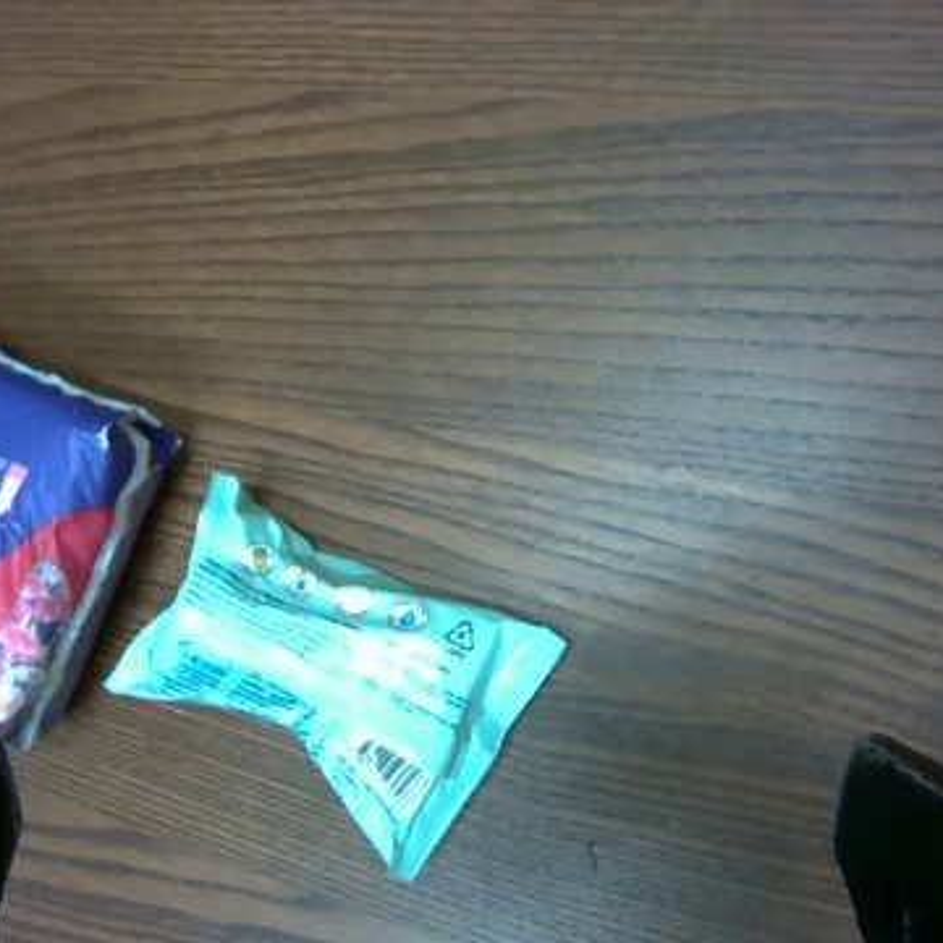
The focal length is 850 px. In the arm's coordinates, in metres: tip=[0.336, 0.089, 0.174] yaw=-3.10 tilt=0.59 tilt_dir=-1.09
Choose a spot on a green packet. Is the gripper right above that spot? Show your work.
Green packet: pixel (299, 640)
Where the gripper would land: (580, 636)
Error right in the picture ≈ -0.082 m
Error up in the picture ≈ -0.002 m
Picture right, in the arm's axes = (cos(yaw), sin(yaw)) = (cos(-3.10), sin(-3.10)) = (-0.999, -0.042)
Picture up, in the arm's axes = (-sin(yaw), cos(yaw)) = (0.042, -0.999)
Move = error right × picture right + error up × picture up = -0.082 × (-0.999, -0.042) + (-0.002) × (0.042, -0.999) = (0.082, 0.005) m
Target = tip + move = (0.336, 0.089) + (0.082, 0.005) = (0.418, 0.094) m
Length of the move = √(0.082² + 0.005²) = 0.082 m
Lined up (within 0.02 m)? 0.082 ≥ 0.02, so no
